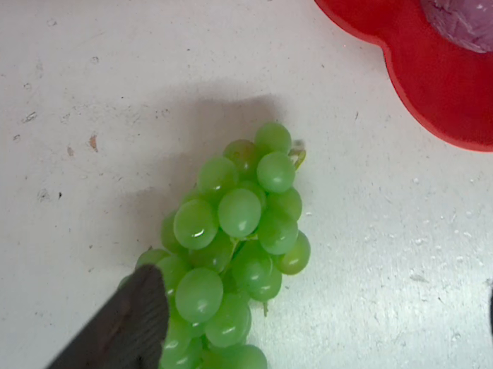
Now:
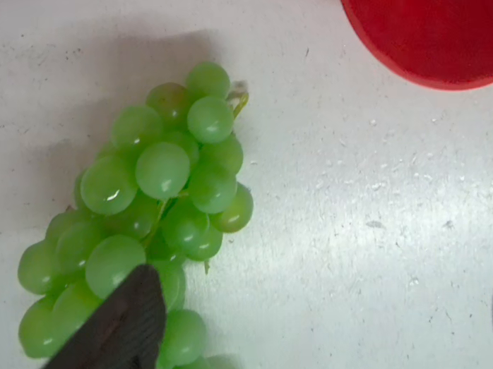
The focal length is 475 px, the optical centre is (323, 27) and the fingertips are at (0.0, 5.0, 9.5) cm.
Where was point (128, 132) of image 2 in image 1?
[211, 180]
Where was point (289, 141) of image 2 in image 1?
[340, 195]
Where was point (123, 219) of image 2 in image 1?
[204, 255]
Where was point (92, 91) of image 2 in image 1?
[175, 146]
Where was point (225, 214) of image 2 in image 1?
[287, 257]
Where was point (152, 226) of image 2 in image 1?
[225, 264]
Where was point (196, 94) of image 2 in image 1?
[263, 150]
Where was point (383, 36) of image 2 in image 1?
[422, 100]
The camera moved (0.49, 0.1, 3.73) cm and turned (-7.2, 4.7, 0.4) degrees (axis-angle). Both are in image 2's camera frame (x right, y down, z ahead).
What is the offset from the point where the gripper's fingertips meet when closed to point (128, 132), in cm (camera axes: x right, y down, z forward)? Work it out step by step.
Same point in image 1: (211, 180)
Lens distortion: small
Corrected for the turn = (211, 180) rotated by (7.2, -4.7, -0.4) degrees = (174, 120)
Disparity in x = 174 - 128 = 46 px
Pixels from centre = 174 - 323 = -149 px
Depth = (focal length · move right - pixels from centre · move ahead) / disparity = (475 · 0.49 - (-149) · 3.73) / 46 = (232.75 - (-555.77)) / 46 = 788.52 / 46 = 17.1 cm
Right of the camera ≈ -7.1 cm
Down from the camera ≈ 3.6 cm
From the fingertips = (right, down, depth) - fingertips = (-7.1, 3.6, 17.1) - (0.0, 5.0, 9.5) = (-7.1, -1.4, 7.6) cm
Would closing now pinch that exact spot? no
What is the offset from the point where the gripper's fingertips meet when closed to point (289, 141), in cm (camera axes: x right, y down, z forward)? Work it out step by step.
Same point in image 1: (340, 195)
Lens distortion: small
Corrected for the turn = (340, 195) rotated by (7.2, -4.7, -0.4) degrees = (302, 130)
Disparity in x = 302 - 289 = 13 px
Pixels from centre = 302 - 323 = -21 px
Depth = (focal length · move right - pixels from centre · move ahead) / disparity = (475 · 0.49 - (-21) · 3.73) / 13 = (232.75 - (-78.33)) / 13 = 311.08 / 13 = 23.9 cm
Right of the camera ≈ -1.7 cm
Down from the camera ≈ 5.4 cm
From the fingertips = (right, down, depth) - fingertips = (-1.7, 5.4, 23.9) - (0.0, 5.0, 9.5) = (-1.7, 0.4, 14.4) cm
Would closing now pinch that exact spot? no
